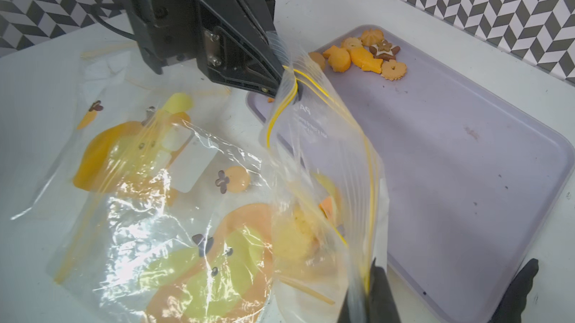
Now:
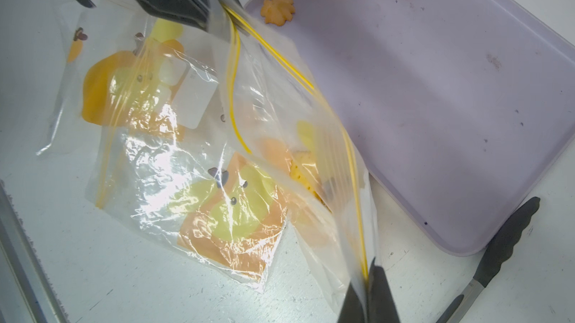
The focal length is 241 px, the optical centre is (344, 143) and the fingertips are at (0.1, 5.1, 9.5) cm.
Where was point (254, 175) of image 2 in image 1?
[241, 241]
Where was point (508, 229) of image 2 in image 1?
[512, 297]
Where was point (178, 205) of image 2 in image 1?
[151, 277]
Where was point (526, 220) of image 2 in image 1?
[529, 285]
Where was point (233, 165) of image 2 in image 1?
[220, 231]
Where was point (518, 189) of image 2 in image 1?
[515, 251]
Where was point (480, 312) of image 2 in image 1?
out of view
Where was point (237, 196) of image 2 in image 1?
[219, 266]
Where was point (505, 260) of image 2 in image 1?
out of view
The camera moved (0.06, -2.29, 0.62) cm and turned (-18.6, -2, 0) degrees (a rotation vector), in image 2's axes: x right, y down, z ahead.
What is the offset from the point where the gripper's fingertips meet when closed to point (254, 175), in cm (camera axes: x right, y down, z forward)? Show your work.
Match in image 1: (241, 241)
Lens distortion: small, but non-square pixels can throw off triangulation
Depth by eye ≈ 25.8 cm
Right of the camera ≈ -9.7 cm
Down from the camera ≈ 3.1 cm
From the fingertips = (right, down, depth) - fingertips = (-9.7, 3.1, 25.8) - (0.1, 5.1, 9.5) = (-9.8, -2.0, 16.3) cm
Between the fingers? no
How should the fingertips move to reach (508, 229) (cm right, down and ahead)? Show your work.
Match in image 1: (512, 297)
Lens distortion: small, but non-square pixels can throw off triangulation
Depth by eye ≈ 23.6 cm
Right of the camera ≈ 16.0 cm
Down from the camera ≈ 7.8 cm
From the fingertips = (right, down, depth) - fingertips = (16.0, 7.8, 23.6) - (0.1, 5.1, 9.5) = (15.9, 2.7, 14.1) cm
Between the fingers? no
